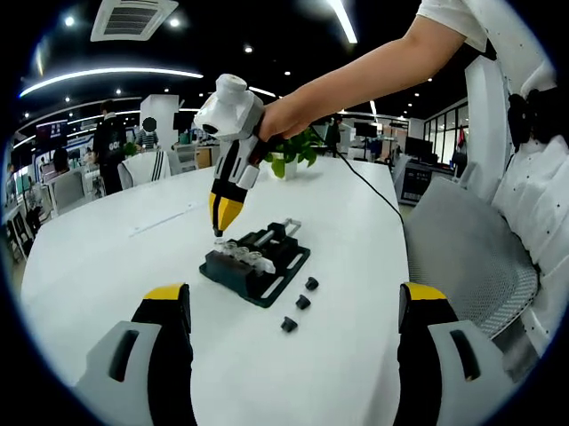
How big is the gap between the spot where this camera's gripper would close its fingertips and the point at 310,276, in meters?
0.18

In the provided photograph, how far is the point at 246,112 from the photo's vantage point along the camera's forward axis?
206mm

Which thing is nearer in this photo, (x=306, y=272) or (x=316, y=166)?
(x=306, y=272)

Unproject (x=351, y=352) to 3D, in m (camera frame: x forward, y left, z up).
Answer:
(0.153, -0.068, -0.164)

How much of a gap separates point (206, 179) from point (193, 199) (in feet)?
1.01

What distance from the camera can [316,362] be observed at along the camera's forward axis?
0.474 feet

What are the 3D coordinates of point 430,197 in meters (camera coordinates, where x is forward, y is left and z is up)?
(0.377, -0.352, 0.020)

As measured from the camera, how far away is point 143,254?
291 mm

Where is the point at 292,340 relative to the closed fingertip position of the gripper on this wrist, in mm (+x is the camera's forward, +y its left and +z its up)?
(58, 2, -95)

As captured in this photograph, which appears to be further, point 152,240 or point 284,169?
point 284,169

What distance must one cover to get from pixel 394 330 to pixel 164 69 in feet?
16.43

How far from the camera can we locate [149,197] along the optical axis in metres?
0.62

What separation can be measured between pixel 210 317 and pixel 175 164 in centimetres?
117.2

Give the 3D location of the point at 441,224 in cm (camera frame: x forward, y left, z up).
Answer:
(28.6, -30.2, -3.9)

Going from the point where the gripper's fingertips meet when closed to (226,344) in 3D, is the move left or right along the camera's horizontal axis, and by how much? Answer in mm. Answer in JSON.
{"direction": "left", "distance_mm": 76}

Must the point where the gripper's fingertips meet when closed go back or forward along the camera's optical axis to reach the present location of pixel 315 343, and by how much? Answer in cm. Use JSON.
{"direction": "forward", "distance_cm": 5.3}

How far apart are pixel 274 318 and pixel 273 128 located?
0.25 m

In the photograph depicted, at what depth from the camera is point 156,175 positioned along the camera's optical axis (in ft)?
3.02

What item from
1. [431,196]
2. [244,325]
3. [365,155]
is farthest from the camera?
[365,155]

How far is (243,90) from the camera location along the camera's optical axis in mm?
193

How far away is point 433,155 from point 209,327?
11.788 ft

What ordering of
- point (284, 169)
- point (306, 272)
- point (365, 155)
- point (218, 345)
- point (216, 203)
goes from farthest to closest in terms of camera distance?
point (365, 155) → point (284, 169) → point (306, 272) → point (216, 203) → point (218, 345)

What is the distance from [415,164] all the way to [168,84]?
21.059 ft

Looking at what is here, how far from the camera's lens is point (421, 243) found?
1.060 ft

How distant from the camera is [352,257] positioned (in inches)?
12.93

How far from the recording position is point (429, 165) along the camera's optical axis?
2.36 m
